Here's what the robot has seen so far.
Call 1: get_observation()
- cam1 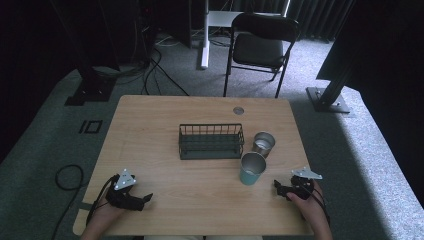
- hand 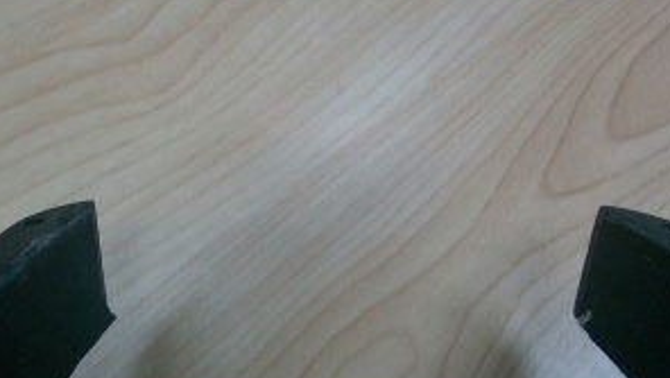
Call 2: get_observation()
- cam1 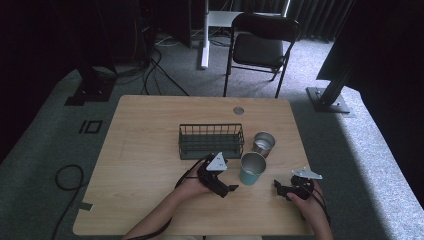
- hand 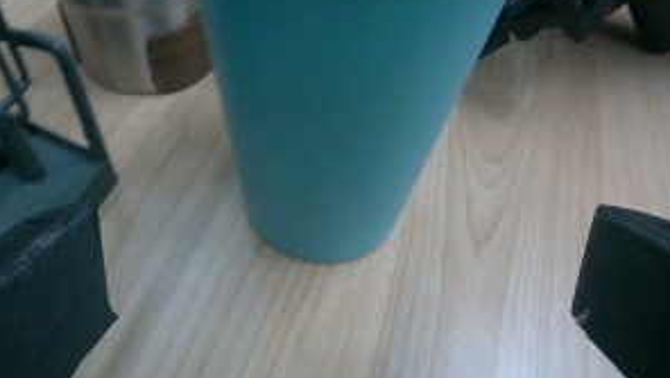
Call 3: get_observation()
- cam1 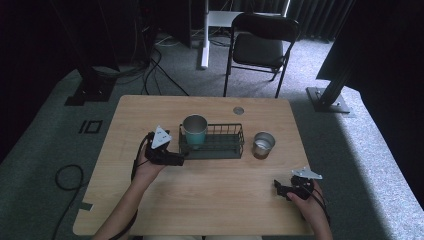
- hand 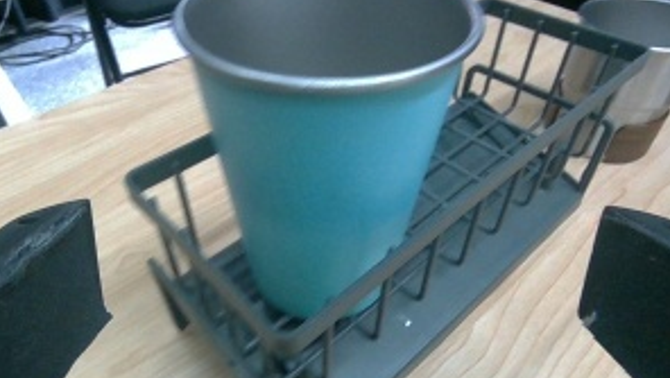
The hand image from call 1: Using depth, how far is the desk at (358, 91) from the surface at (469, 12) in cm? 5.0 centimeters
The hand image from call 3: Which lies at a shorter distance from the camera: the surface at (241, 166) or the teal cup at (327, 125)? the teal cup at (327, 125)
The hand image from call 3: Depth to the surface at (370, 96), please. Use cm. 11.4 centimeters
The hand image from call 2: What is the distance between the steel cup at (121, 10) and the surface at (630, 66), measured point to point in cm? 25.0 centimeters
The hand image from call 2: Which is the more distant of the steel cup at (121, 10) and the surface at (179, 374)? the steel cup at (121, 10)
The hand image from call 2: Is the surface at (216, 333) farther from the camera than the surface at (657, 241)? yes
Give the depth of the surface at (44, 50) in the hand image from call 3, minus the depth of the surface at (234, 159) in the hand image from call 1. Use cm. 156.1 centimeters
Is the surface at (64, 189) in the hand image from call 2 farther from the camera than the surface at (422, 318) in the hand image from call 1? yes
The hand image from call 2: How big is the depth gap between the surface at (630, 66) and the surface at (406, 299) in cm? 10.2 centimeters
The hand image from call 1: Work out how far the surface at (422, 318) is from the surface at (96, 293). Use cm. 7.0 centimeters
